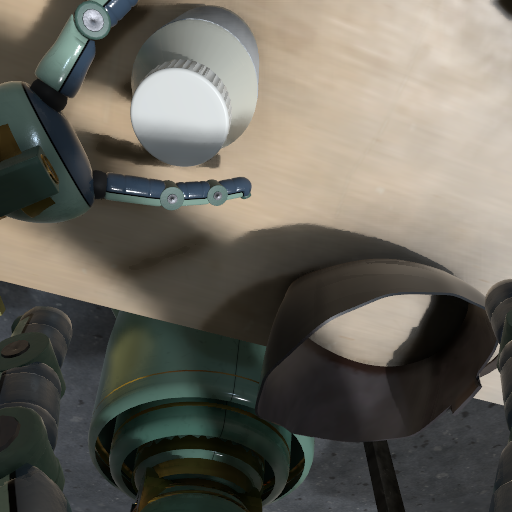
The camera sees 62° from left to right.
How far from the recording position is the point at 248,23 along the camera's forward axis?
0.211 meters

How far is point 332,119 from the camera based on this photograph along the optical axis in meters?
0.237

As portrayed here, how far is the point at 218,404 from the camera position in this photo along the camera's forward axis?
50.1cm

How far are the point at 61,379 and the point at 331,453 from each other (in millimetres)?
1516

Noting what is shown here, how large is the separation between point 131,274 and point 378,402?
0.215 m

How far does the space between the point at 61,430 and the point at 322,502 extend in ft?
3.245

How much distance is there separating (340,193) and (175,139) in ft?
0.487

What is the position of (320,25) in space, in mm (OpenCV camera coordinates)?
(32, -114, 211)

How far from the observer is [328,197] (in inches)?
10.40

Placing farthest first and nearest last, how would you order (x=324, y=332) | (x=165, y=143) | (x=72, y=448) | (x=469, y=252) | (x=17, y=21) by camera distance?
(x=72, y=448)
(x=324, y=332)
(x=469, y=252)
(x=17, y=21)
(x=165, y=143)

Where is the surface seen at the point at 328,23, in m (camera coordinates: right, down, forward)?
(0.036, -0.115, 0.210)

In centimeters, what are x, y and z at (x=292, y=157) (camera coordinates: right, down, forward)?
(2.2, -5.8, 25.0)

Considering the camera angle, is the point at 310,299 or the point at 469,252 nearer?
the point at 310,299

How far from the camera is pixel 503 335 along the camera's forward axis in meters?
0.075

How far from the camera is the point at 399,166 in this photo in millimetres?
252

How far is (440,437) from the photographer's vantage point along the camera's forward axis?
1.363 meters

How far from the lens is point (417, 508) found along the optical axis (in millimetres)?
1631

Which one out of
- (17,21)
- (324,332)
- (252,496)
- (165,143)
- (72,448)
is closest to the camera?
(165,143)

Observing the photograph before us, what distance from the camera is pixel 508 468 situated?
0.164 ft

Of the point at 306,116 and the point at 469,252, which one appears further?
the point at 469,252

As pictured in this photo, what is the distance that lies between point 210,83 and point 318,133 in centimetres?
12.6

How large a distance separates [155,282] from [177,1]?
0.580ft

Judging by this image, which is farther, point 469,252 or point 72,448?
point 72,448
